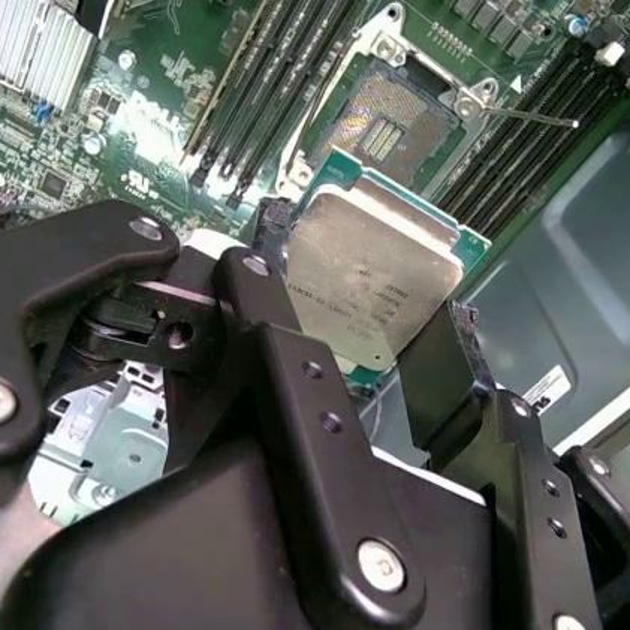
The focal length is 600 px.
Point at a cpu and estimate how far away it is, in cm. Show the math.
Location: (371, 292)
Opposite edges: (293, 220), (434, 312)
Size in the image = sqrt((434 - 293)^2 + (312 - 220)^2) = 168 px
True size: about 4.3 cm
Distance from the camera = focal length * true size / size in the image = 600 * 4.3 / 168 = 15.4 cm
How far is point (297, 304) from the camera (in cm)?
15.0
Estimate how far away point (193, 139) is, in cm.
29.0
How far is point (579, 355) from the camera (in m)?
0.236
